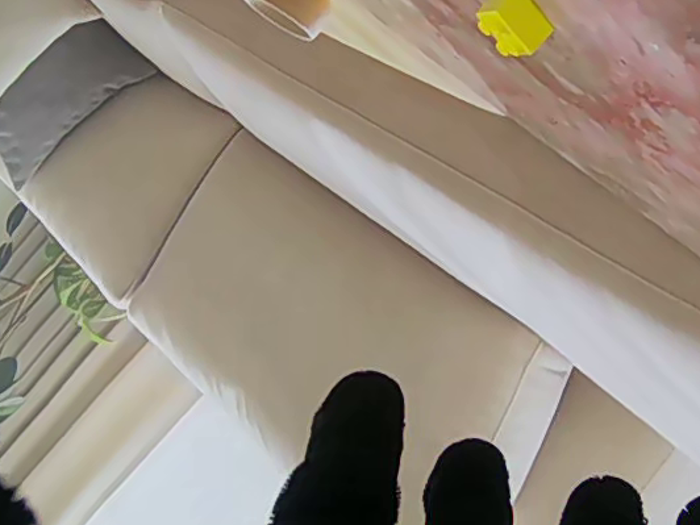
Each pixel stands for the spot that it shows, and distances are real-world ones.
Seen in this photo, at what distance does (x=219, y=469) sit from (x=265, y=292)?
0.156 meters

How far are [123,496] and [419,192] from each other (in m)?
0.366

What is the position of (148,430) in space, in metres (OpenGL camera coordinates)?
(-0.175, -0.149, -0.640)

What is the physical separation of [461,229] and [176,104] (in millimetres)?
355

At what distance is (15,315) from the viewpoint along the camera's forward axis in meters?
0.743

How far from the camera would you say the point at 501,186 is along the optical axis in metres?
0.589

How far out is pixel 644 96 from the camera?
0.357m

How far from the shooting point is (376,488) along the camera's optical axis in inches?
4.56

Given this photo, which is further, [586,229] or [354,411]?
[586,229]

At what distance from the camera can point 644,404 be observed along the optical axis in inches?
19.42

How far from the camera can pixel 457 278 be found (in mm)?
579

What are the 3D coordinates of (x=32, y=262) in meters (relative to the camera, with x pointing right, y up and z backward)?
(-0.319, -0.002, -0.758)

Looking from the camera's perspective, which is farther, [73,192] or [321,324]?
[73,192]

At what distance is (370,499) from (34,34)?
0.861m

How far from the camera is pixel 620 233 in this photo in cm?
53.5

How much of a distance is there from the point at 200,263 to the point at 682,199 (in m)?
0.427

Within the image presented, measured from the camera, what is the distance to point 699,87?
30.5 centimetres

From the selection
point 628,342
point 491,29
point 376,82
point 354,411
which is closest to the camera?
point 354,411

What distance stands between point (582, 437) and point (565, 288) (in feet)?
0.369

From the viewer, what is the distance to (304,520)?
4.28 inches

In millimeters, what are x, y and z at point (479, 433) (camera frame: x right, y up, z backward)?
(101, -132, -543)

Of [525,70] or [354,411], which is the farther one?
[525,70]

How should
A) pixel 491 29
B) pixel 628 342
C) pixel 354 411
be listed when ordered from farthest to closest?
pixel 628 342 > pixel 491 29 > pixel 354 411
